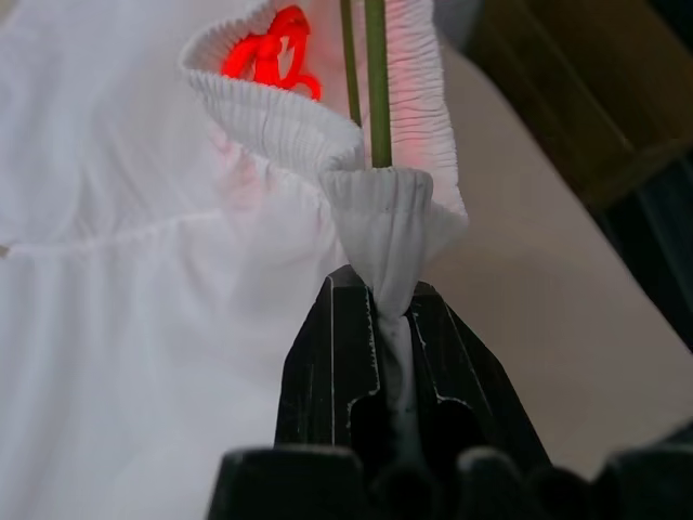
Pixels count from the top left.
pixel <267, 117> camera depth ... 0.106 m
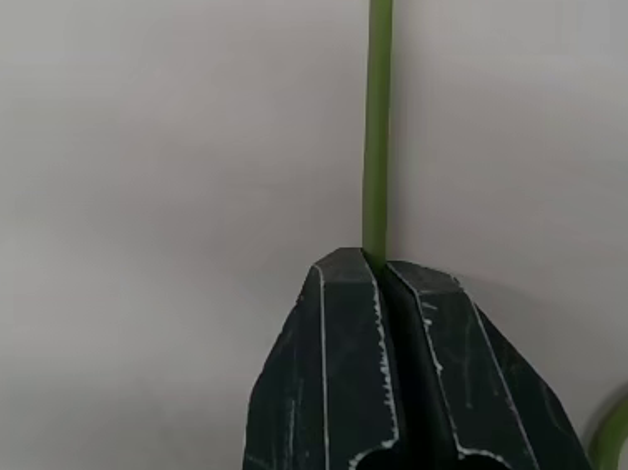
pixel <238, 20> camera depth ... 0.115 m
